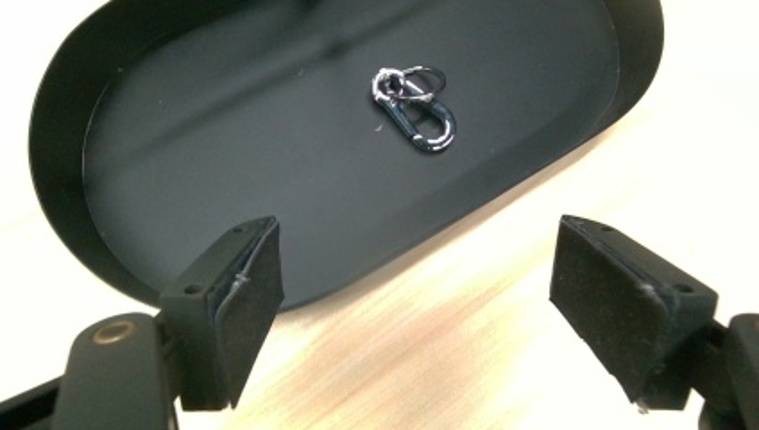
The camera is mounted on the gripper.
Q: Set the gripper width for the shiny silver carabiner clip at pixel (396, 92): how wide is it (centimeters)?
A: 4.7
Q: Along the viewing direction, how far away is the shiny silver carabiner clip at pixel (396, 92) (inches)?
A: 7.7
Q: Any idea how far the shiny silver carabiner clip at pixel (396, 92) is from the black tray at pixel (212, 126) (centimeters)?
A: 9.1
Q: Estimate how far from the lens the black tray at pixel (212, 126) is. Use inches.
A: 7.2
